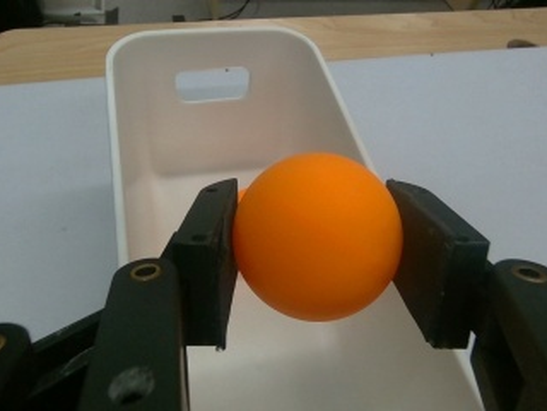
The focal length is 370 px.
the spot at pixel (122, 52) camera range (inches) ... 6.7
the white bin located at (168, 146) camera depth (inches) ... 9.0
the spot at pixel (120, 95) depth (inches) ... 6.6
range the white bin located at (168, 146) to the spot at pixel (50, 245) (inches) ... 3.6
